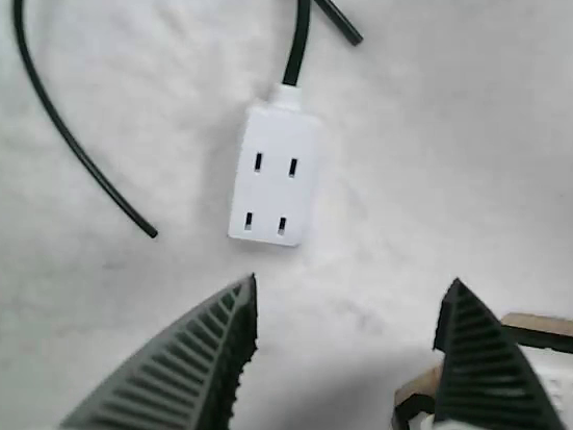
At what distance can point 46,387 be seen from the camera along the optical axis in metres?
0.22

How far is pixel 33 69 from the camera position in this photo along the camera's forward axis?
14.9 cm

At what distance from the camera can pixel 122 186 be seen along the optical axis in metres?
0.17

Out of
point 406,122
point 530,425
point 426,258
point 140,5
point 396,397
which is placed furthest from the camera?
point 396,397

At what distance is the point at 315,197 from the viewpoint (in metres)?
0.17

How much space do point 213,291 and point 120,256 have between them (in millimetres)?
39

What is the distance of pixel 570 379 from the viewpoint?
17.9cm

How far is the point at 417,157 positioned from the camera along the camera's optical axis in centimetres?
16.9

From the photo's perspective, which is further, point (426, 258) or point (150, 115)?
point (426, 258)

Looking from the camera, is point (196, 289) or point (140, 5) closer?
point (140, 5)

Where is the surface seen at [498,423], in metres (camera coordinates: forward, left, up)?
(0.082, -0.036, -0.035)

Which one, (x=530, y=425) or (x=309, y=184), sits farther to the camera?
(x=309, y=184)

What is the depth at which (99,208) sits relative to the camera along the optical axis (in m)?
0.17

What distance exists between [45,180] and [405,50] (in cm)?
13.3

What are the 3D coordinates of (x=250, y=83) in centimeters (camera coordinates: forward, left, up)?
(15.4, 1.2, 4.3)

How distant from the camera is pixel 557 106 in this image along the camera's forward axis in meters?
0.17

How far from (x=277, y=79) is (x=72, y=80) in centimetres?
6.7

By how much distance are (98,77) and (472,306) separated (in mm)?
130

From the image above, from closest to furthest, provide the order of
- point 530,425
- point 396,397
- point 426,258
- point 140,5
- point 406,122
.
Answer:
point 530,425
point 140,5
point 406,122
point 426,258
point 396,397

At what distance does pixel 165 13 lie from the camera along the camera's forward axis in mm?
144

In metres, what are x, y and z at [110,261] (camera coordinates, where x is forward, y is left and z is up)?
(0.186, 0.069, -0.018)

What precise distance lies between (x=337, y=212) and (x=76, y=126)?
3.82 inches

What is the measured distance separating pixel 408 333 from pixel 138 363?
0.14 meters
